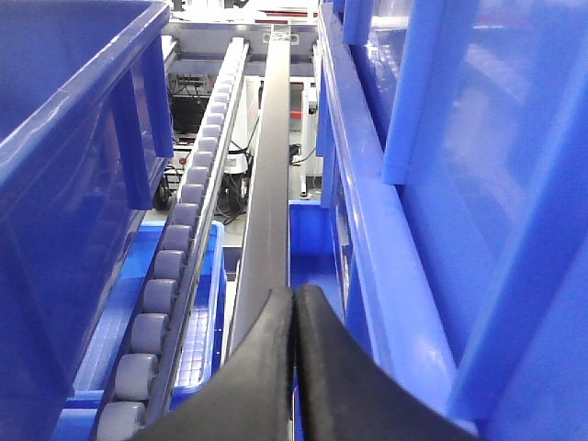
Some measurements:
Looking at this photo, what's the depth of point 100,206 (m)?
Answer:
0.326 metres.
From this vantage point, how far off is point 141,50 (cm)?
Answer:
36.5 centimetres.
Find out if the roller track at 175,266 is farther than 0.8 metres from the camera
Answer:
No.
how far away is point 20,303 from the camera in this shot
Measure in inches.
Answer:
8.5 inches.
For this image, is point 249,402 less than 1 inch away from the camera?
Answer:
No.
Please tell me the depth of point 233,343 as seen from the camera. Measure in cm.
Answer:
27.7 centimetres.
